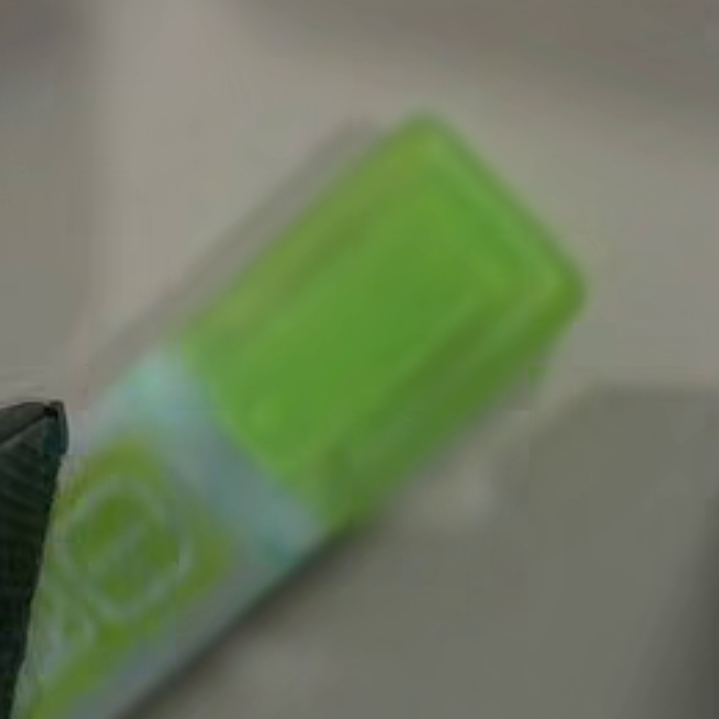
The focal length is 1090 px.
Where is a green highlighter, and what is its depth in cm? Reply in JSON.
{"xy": [417, 290], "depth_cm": 10.7}
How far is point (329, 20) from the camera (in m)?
0.118
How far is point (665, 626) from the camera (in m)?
0.109
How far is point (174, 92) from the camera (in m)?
0.121
